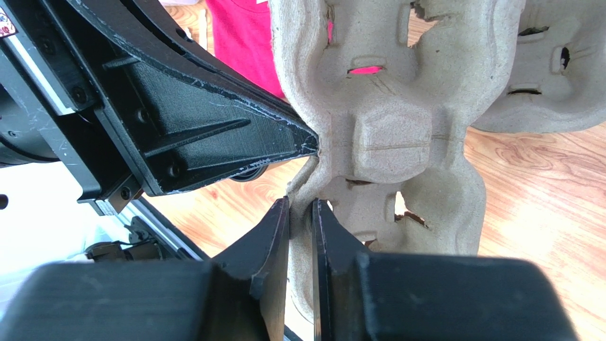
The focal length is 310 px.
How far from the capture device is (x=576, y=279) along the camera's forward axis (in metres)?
0.273

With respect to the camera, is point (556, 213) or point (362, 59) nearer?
point (362, 59)

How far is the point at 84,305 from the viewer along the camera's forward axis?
0.031 m

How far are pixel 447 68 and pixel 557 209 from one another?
0.235 m

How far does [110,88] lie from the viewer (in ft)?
0.401

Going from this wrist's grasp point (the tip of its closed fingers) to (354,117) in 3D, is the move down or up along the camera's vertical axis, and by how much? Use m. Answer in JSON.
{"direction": "up", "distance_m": 0.039}

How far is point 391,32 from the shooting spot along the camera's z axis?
0.141 m

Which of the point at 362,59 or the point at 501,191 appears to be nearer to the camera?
the point at 362,59

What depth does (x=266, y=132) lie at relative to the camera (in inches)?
5.59

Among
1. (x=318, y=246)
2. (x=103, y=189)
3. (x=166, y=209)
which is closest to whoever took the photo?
(x=318, y=246)

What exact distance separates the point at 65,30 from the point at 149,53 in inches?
1.09

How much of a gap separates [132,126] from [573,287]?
0.374 m

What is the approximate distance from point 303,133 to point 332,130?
0.016 metres

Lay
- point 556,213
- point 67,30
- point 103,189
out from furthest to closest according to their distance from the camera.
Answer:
point 556,213
point 103,189
point 67,30

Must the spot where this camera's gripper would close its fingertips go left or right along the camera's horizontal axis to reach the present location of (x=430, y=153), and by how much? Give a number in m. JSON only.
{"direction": "right", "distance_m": 0.060}

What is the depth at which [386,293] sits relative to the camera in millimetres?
32

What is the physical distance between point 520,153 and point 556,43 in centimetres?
10.3

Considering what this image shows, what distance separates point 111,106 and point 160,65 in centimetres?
2.7

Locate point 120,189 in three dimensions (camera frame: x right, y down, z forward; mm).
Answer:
(-80, 9, 135)

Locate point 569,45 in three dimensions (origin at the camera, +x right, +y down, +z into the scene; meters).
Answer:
(0.190, -0.087, 0.213)

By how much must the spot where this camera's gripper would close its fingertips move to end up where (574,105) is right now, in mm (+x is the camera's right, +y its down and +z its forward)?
(181, -59, 49)

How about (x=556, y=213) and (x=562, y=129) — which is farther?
(x=556, y=213)

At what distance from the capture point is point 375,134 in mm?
128

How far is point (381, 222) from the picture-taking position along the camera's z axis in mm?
169

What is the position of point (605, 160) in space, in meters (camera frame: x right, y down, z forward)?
(0.257, -0.007, 0.254)

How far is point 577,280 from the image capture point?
10.75 inches

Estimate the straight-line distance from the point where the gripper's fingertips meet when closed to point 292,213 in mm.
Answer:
14
